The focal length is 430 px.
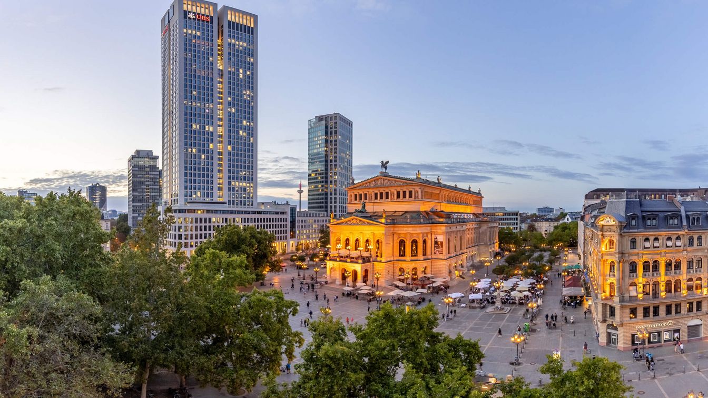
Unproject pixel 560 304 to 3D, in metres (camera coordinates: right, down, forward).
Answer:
(32.43, 16.53, 68.19)

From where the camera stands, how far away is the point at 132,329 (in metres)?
30.7

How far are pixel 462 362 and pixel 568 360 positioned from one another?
876 inches

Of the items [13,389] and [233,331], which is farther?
[233,331]

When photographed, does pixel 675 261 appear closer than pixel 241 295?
No

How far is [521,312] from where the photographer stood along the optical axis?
206ft

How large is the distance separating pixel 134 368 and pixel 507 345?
37.1 metres

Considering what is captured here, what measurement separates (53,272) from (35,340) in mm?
11003

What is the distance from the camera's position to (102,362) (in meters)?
25.2

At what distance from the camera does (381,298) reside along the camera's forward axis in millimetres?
73438

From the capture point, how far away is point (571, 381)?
22156 mm

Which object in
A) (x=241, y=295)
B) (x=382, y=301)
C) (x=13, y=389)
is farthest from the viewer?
(x=382, y=301)

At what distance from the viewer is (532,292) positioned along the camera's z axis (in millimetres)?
72688

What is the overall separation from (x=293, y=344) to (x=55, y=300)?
669 inches

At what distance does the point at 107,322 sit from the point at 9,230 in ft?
30.2

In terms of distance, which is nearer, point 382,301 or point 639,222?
point 639,222

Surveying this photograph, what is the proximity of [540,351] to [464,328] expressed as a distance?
34.3 ft

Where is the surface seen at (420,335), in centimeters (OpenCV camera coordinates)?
(397, 817, 2603)

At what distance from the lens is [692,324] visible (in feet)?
160

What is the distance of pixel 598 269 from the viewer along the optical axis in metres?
51.1

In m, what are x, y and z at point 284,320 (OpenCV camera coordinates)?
(-5.49, 9.60, 34.12)

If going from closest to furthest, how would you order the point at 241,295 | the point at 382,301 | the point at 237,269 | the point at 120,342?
1. the point at 120,342
2. the point at 241,295
3. the point at 237,269
4. the point at 382,301

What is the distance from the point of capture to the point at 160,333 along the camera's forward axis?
3203 centimetres
